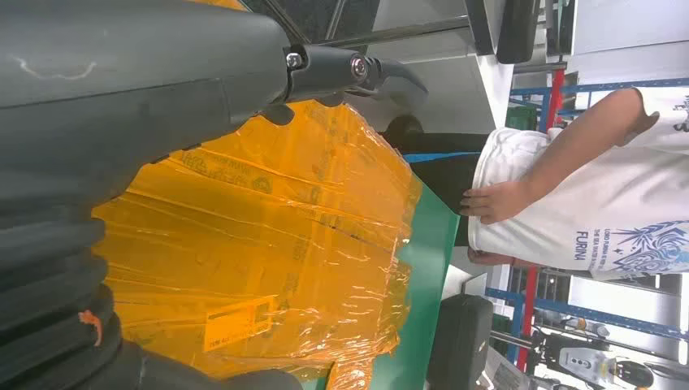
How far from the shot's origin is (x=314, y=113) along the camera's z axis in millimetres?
376

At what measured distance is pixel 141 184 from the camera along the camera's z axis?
0.755 feet
